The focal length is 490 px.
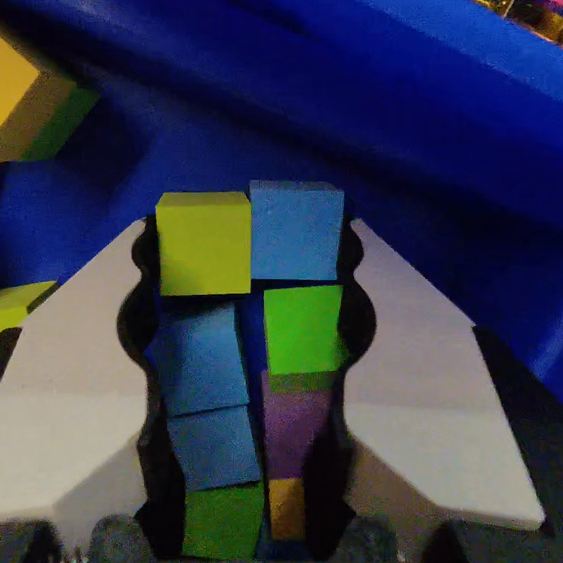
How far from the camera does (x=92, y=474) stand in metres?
0.064

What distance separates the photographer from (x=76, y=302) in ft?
0.307

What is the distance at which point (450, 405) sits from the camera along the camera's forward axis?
7.9cm

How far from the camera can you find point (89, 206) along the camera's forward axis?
0.150 meters

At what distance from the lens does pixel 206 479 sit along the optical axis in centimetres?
15.4

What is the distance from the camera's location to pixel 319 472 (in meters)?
0.153

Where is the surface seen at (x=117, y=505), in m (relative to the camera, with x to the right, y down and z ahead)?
(-0.024, 0.032, 0.069)

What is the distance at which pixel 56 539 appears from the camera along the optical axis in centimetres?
6.2

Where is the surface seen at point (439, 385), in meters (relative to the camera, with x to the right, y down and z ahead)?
(0.025, 0.017, 0.082)

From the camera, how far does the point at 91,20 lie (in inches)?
3.70

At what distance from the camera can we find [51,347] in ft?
0.274
